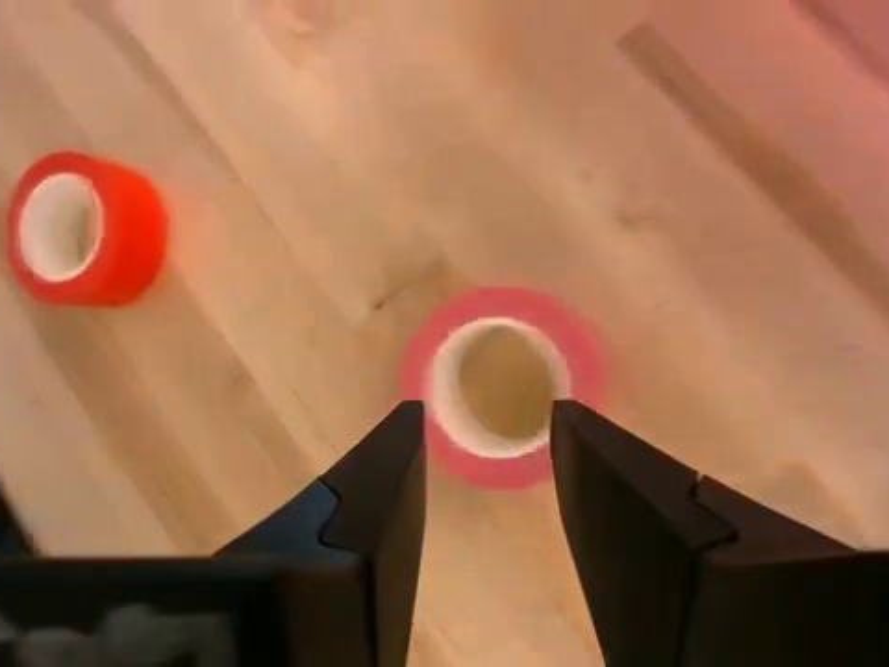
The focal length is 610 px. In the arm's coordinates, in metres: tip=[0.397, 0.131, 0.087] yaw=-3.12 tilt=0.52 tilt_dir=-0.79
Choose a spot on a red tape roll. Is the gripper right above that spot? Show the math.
Red tape roll: pixel (493, 388)
Going straight down, the gripper lands at: (579, 392)
Error right in the picture ≈ -0.029 m
Error up in the picture ≈ 0.000 m
Picture right, in the arm's axes = (cos(yaw), sin(yaw)) = (cos(-3.12), sin(-3.12)) = (-1.000, -0.022)
Picture up, in the arm's axes = (-sin(yaw), cos(yaw)) = (0.022, -1.000)
Move = error right × picture right + error up × picture up = -0.029 × (-1.000, -0.022) + 0.000 × (0.022, -1.000) = (0.029, 0.001) m
New position = tip + move = (0.397, 0.131) + (0.029, 0.001) = (0.426, 0.132) m
Length of the move = √(0.029² + 0.001²) = 0.029 m
Lined up (within 0.02 m)? 0.029 ≥ 0.02, so no
